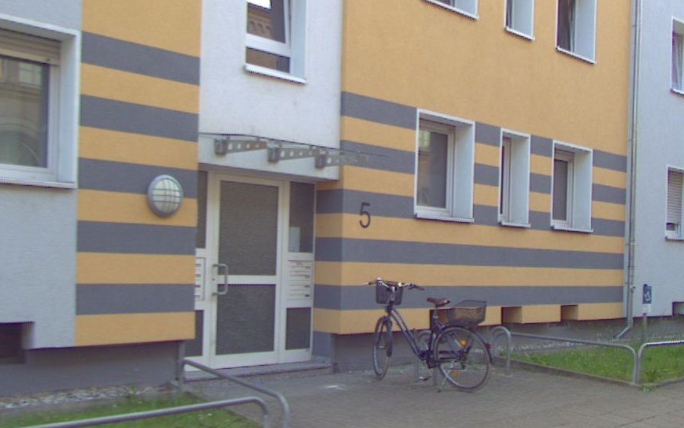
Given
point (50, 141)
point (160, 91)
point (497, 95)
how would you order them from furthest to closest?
point (497, 95), point (160, 91), point (50, 141)

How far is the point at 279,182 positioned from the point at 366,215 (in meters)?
1.19

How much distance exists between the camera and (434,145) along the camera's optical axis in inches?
457

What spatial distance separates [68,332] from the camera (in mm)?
6798

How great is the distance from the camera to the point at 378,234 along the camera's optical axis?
9773mm

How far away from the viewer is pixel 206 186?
848 centimetres

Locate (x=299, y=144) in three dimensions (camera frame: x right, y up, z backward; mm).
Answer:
(-491, 755, -8934)

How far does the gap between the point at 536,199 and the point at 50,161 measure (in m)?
7.74

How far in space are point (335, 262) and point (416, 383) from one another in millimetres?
1710

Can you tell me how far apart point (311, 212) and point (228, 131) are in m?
1.88

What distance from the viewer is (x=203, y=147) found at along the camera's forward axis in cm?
799

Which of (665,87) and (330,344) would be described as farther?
(665,87)

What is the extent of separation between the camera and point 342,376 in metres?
9.00

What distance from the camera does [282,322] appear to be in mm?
9201

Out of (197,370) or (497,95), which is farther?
(497,95)

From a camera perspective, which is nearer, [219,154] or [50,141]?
[50,141]

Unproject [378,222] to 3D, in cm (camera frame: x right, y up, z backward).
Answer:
(44, -11, -980)

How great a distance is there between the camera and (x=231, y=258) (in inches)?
344

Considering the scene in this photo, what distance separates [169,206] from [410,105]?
12.8 feet

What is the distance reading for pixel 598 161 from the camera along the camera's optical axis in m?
13.7

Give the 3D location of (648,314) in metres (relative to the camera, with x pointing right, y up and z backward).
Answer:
(5.28, -1.68, -13.86)

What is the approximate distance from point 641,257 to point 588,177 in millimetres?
2146

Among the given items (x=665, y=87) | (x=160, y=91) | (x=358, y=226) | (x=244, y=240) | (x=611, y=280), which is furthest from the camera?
(x=665, y=87)
